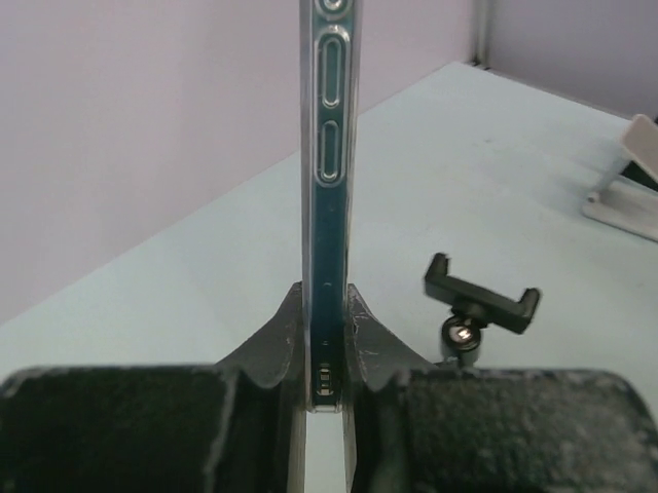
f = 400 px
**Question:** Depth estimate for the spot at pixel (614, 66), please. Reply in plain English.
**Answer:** Roughly 66.5 cm.

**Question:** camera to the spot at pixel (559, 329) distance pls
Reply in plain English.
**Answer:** Its depth is about 43.9 cm.

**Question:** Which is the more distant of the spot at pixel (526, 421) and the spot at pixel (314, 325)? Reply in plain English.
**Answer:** Farther: the spot at pixel (314, 325)

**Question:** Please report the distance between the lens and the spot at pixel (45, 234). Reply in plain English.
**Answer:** 56.5 cm, roughly.

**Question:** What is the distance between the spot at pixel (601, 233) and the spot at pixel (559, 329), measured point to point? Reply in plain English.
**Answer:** Looks like 15.9 cm.

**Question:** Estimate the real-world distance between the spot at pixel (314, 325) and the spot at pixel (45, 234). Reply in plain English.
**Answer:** It comes to 61.6 cm.

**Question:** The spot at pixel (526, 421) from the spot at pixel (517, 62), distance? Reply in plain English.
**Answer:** Somewhere around 93.4 cm.

